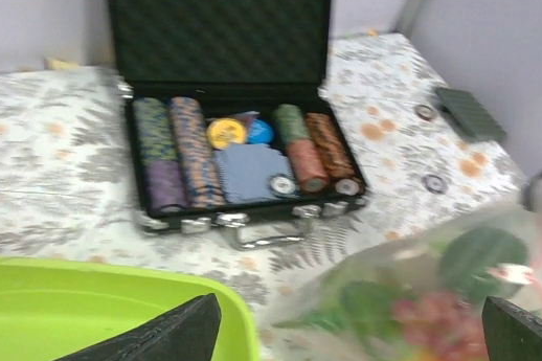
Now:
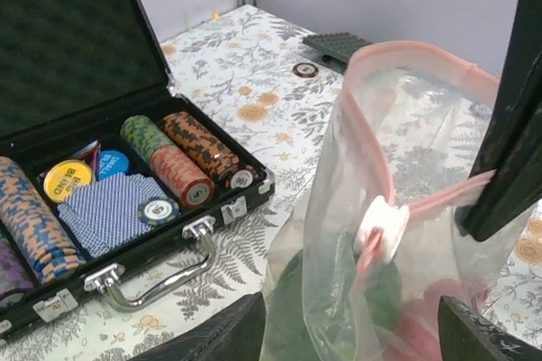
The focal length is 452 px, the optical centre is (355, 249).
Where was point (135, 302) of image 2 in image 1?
[244, 245]
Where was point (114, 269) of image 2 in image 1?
[243, 218]
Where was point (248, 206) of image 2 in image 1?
[344, 209]
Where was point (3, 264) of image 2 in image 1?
[174, 182]
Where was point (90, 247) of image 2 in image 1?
[228, 192]
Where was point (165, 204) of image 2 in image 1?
[288, 183]
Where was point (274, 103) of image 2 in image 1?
[391, 131]
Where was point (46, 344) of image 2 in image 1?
[176, 248]
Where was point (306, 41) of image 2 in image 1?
[434, 89]
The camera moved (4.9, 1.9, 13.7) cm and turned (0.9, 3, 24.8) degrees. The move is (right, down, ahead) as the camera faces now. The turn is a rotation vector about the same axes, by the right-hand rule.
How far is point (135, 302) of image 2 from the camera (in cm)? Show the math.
Match in image 1: (244, 245)
Lens distortion: small
With the camera's turn undone = (244, 245) rotated by (-0.9, -3, -24.8) degrees = (229, 305)
Parallax in x = 229 - 135 = 94 px
Pixels from centre = 229 - 355 = -126 px
Depth = (focal length · move right - pixels from centre · move ahead) / parallax = (452 · 4.9 - (-126) · 13.7) / 94 = (2214.8 - (-1726.2)) / 94 = 3941 / 94 = 41.9 cm
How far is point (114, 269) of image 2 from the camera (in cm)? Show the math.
Match in image 1: (243, 218)
Lens distortion: small
With the camera's turn undone = (243, 218) rotated by (-0.9, -3, -24.8) degrees = (217, 280)
Parallax in x = 217 - 114 = 103 px
Pixels from centre = 217 - 355 = -138 px
Depth = (focal length · move right - pixels from centre · move ahead) / parallax = (452 · 4.9 - (-138) · 13.7) / 103 = (2214.8 - (-1890.6)) / 103 = 4105.4 / 103 = 39.9 cm
